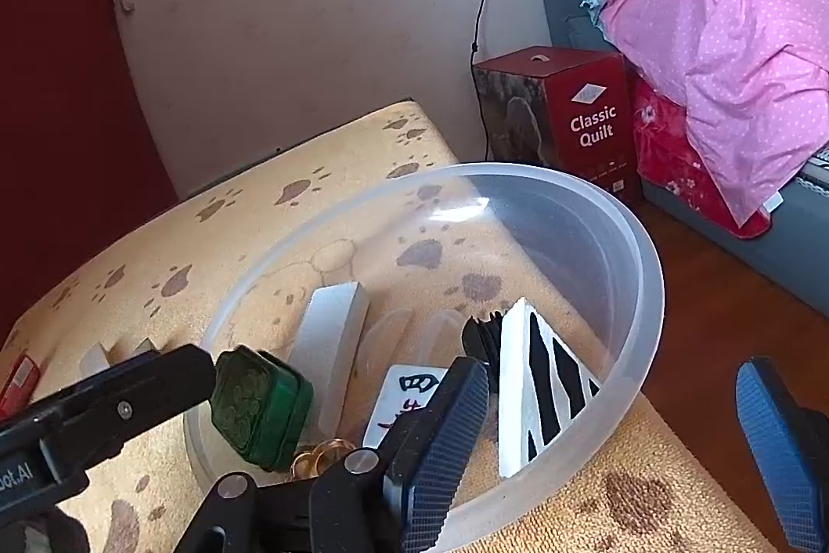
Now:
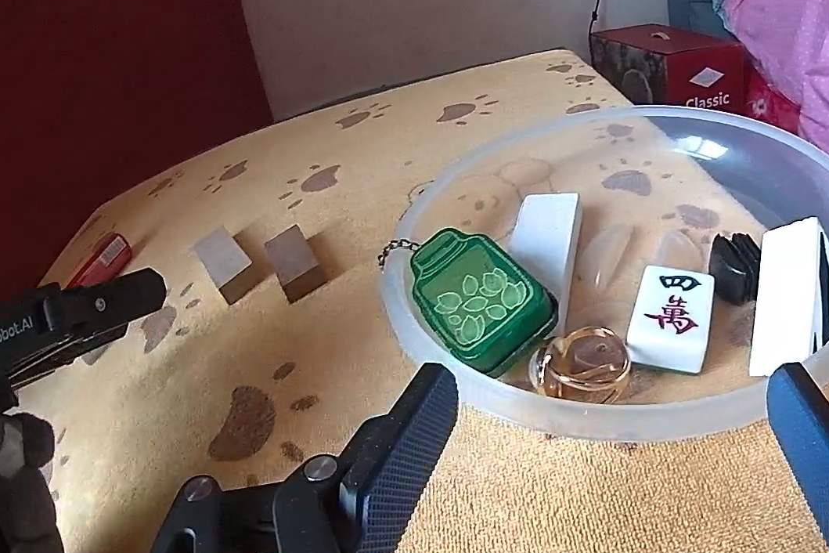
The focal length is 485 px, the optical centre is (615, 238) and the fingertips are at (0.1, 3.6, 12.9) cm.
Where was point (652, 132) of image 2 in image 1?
[459, 190]
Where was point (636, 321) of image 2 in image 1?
[369, 433]
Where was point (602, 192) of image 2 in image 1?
[394, 270]
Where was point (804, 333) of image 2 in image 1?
[527, 440]
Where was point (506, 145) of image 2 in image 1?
[314, 229]
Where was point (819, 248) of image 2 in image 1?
[529, 336]
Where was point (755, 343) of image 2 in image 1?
[499, 441]
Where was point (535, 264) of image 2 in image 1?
[310, 366]
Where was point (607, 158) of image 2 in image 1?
[407, 229]
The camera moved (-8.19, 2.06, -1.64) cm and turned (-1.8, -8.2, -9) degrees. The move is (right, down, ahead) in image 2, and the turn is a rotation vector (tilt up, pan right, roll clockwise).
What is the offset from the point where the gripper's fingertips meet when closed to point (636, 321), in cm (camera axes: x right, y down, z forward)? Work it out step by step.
Same point in image 1: (369, 433)
Lens distortion: too large to triangulate
Depth ≈ 17.5 cm
Right of the camera = (x - centre x) · depth / focal length = (636 - 615) · 17.5 / 485 = 0.8 cm
Down from the camera = (y - centre y) · depth / focal length = (321 - 238) · 17.5 / 485 = 3.0 cm
From the fingertips = (right, down, depth) - fingertips = (0.8, 3.0, 17.5) - (0.1, 3.6, 12.9) = (0.7, -0.6, 4.6) cm
Would closing now pinch that exact spot? no
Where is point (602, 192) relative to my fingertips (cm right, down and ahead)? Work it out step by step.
Same point in image 1: (394, 270)
Lens distortion: too large to triangulate
Depth ≈ 29.1 cm
Right of the camera = (x - centre x) · depth / focal length = (602 - 615) · 29.1 / 485 = -0.8 cm
Down from the camera = (y - centre y) · depth / focal length = (192 - 238) · 29.1 / 485 = -2.8 cm
From the fingertips = (right, down, depth) - fingertips = (-0.8, -2.8, 29.1) - (0.1, 3.6, 12.9) = (-0.9, -6.4, 16.2) cm
Would closing now pinch that exact spot? no
